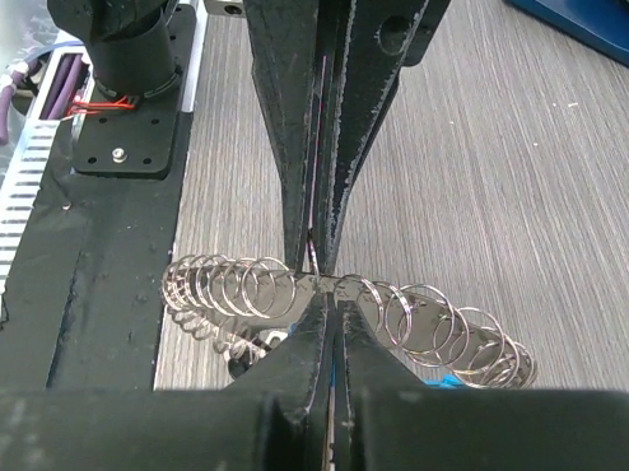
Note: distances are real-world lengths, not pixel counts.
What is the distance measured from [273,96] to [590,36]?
463 millimetres

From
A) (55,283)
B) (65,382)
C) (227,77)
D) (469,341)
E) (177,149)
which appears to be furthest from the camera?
(227,77)

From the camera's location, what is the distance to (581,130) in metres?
0.420

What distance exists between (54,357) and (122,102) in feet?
0.661

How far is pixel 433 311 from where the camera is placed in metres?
0.156

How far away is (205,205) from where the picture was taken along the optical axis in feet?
1.208

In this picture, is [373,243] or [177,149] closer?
[373,243]

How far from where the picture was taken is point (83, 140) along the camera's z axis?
0.386 m

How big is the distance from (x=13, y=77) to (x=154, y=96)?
12.1cm

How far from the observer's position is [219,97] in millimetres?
425

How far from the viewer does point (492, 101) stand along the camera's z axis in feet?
1.426

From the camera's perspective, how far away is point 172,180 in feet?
1.242

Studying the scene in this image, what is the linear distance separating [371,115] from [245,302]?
0.089 m

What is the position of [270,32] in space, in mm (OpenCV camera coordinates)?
(-10, -48, 120)

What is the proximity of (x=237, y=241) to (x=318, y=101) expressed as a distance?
231mm

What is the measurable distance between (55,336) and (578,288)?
0.347 metres

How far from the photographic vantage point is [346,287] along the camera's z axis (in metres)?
0.162

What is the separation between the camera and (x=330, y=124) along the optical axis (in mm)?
135

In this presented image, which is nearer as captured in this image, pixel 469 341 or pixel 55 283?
pixel 469 341

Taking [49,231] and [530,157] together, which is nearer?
[49,231]

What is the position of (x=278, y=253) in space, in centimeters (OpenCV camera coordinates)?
(-2.5, 1.3, 34.9)

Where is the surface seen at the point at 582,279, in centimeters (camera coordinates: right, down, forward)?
(19.1, 3.1, 34.3)

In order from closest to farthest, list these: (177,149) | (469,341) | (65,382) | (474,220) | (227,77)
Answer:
(469,341), (65,382), (474,220), (177,149), (227,77)
